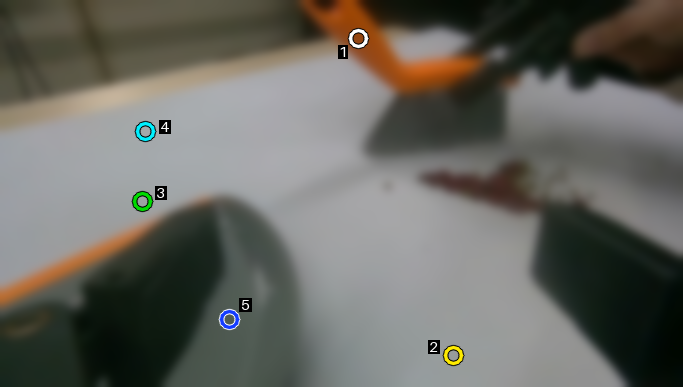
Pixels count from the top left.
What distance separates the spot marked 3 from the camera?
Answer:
Maybe 23.4 centimetres.
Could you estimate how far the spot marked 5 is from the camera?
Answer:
Its depth is about 17.4 centimetres.
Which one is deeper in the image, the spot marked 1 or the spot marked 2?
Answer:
The spot marked 1 is the more distant one.
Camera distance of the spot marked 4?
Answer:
I'd estimate 30.0 centimetres.
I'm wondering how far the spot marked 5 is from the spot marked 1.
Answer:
Close to 18.6 centimetres.
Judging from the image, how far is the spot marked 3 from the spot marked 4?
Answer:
Around 9.5 centimetres, point to point.
